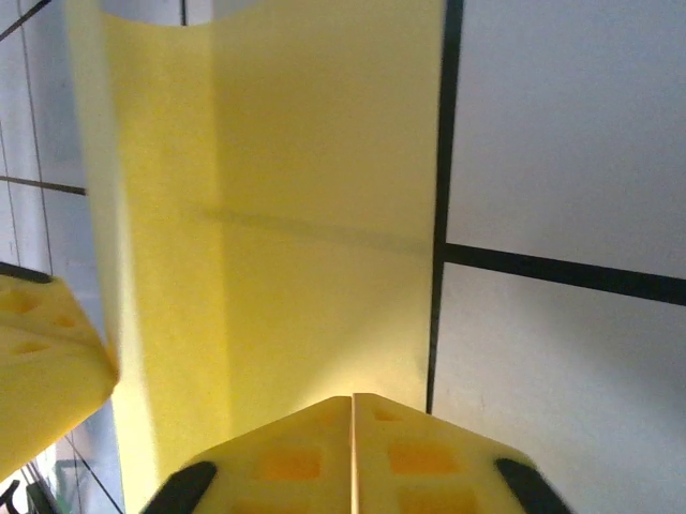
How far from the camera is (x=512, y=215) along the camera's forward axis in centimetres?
7.7

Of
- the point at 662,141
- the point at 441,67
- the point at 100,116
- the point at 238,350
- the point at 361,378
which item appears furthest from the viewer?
the point at 100,116

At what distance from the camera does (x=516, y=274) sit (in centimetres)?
7.8

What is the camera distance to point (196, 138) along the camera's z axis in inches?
5.69

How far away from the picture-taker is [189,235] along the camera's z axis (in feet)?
0.518

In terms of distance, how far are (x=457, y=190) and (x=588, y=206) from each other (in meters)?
0.024

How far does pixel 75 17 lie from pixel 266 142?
16.0 cm

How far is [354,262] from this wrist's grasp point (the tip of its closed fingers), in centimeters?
3.6

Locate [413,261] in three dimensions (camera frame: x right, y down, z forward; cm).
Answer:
(1.5, 0.0, 9.3)

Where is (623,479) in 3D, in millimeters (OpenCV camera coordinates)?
(47, 37, 71)

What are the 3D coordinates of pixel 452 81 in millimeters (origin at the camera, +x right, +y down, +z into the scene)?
(21, -35, 81)

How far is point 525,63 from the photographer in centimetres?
7.2

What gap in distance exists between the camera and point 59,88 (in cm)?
23.3

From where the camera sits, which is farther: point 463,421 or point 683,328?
point 463,421

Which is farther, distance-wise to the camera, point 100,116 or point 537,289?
point 100,116

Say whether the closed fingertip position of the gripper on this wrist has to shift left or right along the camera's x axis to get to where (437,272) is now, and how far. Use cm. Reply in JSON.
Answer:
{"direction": "right", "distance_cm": 1.8}

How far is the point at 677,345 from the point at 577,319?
0.55 inches

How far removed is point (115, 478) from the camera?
26.5 cm

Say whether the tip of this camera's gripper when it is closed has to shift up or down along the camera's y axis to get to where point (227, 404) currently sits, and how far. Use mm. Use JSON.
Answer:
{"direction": "down", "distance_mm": 19}

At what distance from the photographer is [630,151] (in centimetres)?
6.4

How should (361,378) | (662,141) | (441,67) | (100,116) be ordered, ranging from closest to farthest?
(662,141) → (441,67) → (361,378) → (100,116)

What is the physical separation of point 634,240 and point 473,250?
1.05 inches

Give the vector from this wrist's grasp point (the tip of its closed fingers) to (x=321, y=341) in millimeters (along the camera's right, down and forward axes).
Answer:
(-8, -12, 24)

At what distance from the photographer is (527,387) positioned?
8.0 cm

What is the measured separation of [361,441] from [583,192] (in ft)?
0.179

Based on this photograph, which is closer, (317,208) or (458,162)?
(458,162)

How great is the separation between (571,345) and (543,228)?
0.021 metres
